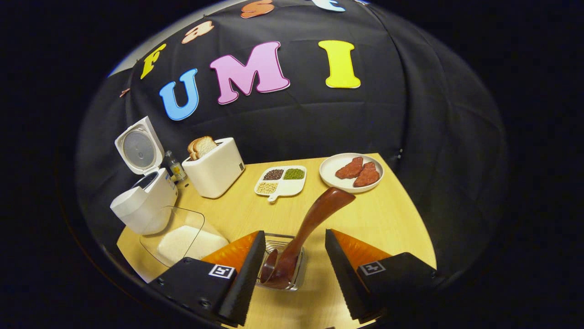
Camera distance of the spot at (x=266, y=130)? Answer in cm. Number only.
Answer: 65.4
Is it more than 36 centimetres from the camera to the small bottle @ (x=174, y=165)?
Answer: yes
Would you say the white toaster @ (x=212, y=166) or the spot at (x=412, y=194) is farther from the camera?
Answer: spot at (x=412, y=194)
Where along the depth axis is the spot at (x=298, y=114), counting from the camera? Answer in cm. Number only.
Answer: 60.5
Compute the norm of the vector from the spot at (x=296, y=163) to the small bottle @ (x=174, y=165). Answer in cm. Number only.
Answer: 63.0
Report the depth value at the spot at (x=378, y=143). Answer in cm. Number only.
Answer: 65.1
